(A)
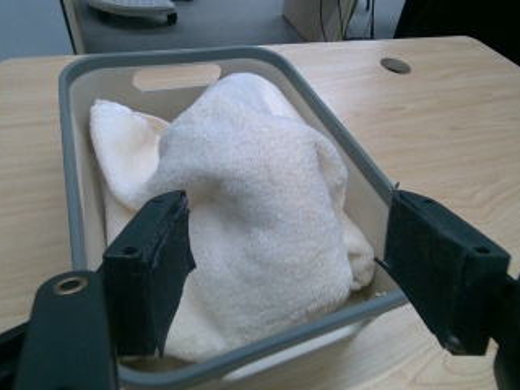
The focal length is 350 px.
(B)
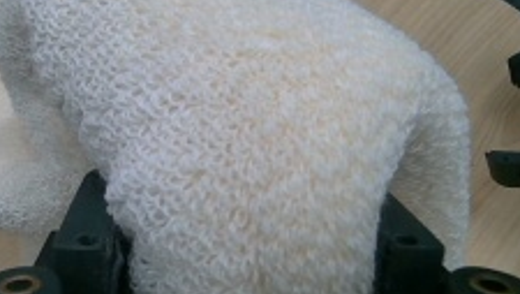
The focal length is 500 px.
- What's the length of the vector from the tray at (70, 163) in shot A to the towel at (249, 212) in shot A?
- The segment joining the tray at (70, 163) in shot A and the towel at (249, 212) in shot A has a length of 11.3 cm.
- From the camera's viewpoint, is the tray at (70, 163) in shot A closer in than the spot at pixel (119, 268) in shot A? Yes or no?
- No.
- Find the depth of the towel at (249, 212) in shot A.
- The distance from the camera to the towel at (249, 212) in shot A comes out to 18.5 cm.
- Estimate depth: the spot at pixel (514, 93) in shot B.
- The distance from the camera to the spot at pixel (514, 93) in shot B comes out to 39.5 cm.
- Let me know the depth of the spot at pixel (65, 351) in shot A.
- The spot at pixel (65, 351) in shot A appears at a camera distance of 5.1 cm.
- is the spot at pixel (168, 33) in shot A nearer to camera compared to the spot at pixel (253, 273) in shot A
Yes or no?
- No.
